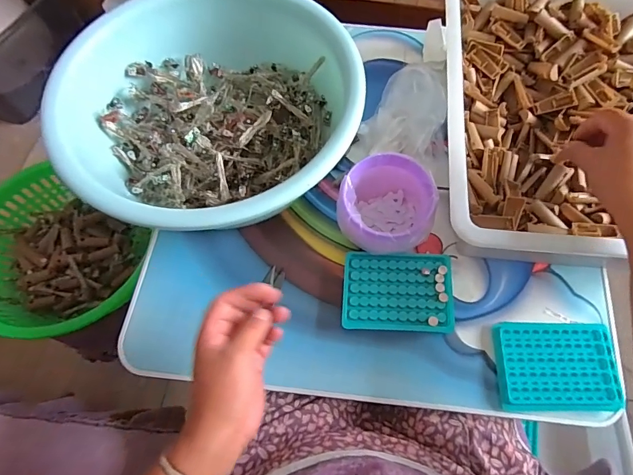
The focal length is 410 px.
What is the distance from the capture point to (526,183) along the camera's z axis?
1.620ft

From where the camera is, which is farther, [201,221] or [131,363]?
[131,363]

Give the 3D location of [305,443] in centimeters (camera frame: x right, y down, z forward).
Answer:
(-0.9, 20.6, 42.2)

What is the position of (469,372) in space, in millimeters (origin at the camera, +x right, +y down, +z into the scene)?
(182, 160, 474)

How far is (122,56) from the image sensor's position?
1.867 ft

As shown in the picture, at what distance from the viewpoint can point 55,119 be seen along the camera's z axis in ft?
1.56

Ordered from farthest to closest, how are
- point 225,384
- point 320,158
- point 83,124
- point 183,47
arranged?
point 183,47, point 83,124, point 320,158, point 225,384

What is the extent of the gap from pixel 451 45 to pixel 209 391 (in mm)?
476

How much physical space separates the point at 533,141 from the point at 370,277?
0.933 ft

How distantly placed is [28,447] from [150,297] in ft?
0.80

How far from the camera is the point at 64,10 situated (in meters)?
1.30

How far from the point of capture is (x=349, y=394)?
0.50 metres

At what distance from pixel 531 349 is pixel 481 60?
0.38 meters

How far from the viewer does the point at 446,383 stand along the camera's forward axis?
1.577ft

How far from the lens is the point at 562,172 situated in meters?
0.46

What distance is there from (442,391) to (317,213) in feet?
0.89

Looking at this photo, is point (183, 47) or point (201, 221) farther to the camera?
point (183, 47)

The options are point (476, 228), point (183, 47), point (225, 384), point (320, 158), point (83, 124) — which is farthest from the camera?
point (183, 47)

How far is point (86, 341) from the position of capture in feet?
2.93

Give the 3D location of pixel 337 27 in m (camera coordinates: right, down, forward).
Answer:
(0.028, -0.261, 0.503)

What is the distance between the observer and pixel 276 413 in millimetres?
472

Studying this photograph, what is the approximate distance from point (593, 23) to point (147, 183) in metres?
0.63

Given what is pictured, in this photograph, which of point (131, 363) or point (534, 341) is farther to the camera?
point (131, 363)
